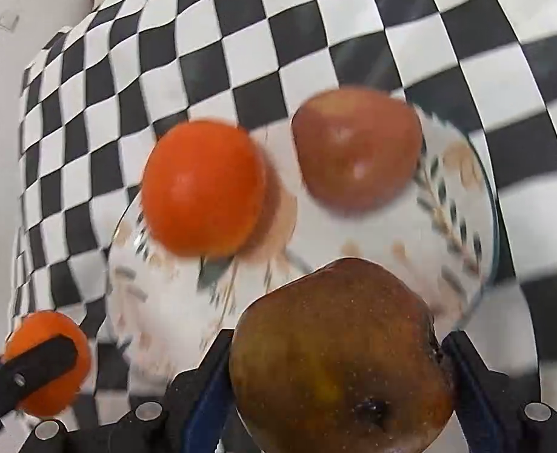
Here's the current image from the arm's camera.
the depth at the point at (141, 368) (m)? Its depth is about 0.254m.
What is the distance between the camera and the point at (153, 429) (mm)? 69mm, roughly.
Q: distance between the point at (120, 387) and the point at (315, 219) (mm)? The distance is about 200mm.
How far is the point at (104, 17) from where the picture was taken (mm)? The point at (104, 17) sits about 319mm away.
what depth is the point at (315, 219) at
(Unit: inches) About 8.9in.
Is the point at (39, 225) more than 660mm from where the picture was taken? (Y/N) N
